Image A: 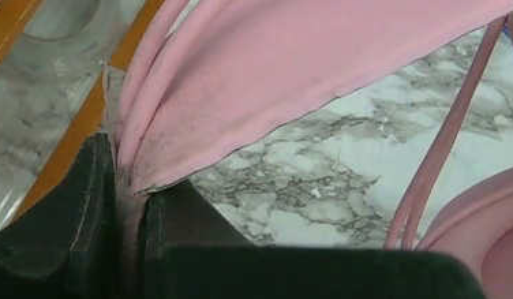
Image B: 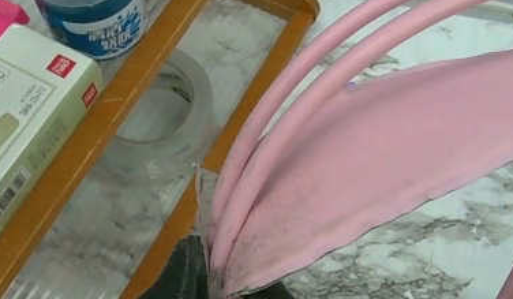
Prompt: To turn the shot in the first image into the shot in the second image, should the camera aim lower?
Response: No

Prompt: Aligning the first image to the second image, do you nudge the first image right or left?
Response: Right

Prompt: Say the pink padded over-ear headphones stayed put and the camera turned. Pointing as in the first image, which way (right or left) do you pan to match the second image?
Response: Left

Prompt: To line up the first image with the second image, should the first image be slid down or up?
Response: Down

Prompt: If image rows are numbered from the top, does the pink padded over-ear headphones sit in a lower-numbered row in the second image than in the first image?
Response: No

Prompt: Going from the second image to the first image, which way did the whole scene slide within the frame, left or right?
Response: Left

